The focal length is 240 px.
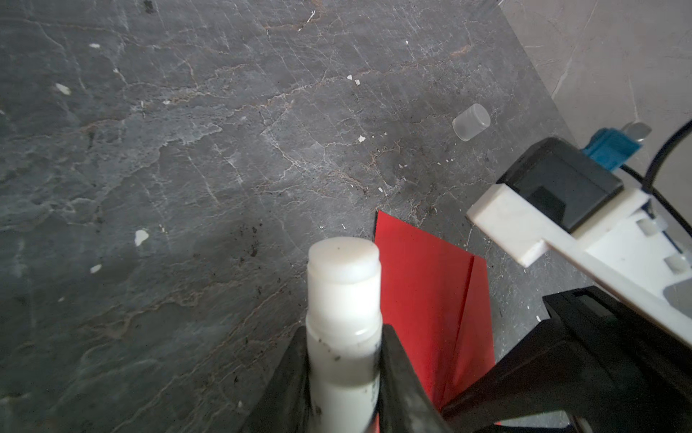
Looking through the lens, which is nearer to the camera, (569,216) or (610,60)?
(569,216)

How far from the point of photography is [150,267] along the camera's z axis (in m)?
0.10

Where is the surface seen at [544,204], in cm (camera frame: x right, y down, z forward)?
(8.0, 0.0, 9.7)

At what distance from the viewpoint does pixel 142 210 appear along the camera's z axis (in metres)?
0.10

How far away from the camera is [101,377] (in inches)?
3.28

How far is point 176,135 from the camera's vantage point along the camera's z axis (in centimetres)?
12.0

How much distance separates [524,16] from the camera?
1.635 ft

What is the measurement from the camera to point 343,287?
66 mm

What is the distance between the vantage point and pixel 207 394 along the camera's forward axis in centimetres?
9.4

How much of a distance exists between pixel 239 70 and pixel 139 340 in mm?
138

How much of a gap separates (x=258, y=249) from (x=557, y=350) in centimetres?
14.4

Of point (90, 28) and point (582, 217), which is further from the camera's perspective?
point (90, 28)

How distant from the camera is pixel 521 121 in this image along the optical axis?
1.125ft

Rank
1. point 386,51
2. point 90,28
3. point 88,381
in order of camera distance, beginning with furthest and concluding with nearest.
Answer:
point 386,51 → point 90,28 → point 88,381

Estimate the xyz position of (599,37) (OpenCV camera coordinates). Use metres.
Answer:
(0.452, -0.277, 0.428)

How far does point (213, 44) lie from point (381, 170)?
13.0 centimetres

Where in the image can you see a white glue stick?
[342,284]

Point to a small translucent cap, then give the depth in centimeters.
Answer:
(471, 121), 23.3 centimeters

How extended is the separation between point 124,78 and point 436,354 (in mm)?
219
